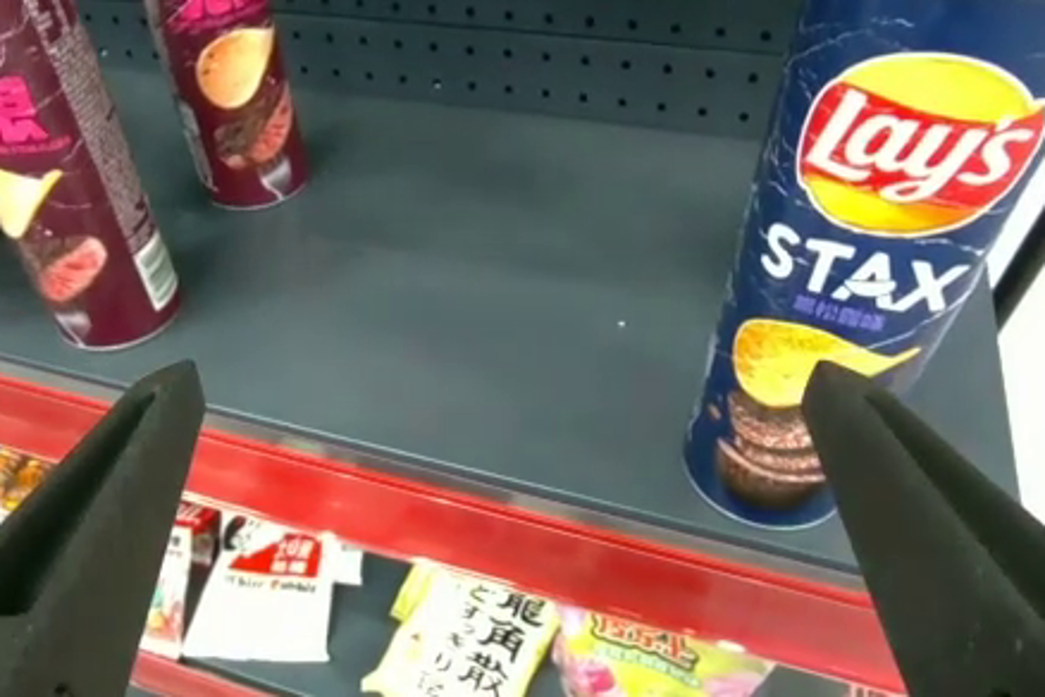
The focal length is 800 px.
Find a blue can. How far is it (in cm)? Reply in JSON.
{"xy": [936, 70], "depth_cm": 16.5}
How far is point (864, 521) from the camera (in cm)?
10.8
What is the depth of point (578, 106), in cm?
51.0
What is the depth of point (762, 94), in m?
0.469
